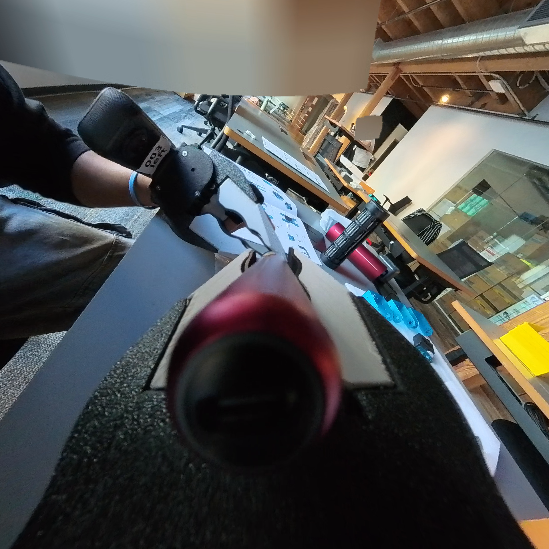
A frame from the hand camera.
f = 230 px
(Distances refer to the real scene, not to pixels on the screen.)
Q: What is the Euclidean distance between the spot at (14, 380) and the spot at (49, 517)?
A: Approx. 1.035m
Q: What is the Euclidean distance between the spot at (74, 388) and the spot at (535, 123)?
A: Approx. 6.301m
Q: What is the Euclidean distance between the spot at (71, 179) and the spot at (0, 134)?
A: Approx. 0.076m
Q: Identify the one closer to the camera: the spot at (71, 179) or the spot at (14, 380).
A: The spot at (71, 179)
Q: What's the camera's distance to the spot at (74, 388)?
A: Approx. 0.062m
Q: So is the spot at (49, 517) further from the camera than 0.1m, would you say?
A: No
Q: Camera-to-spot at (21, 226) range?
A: Approx. 0.374m
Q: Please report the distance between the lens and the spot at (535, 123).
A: Approx. 3.820m
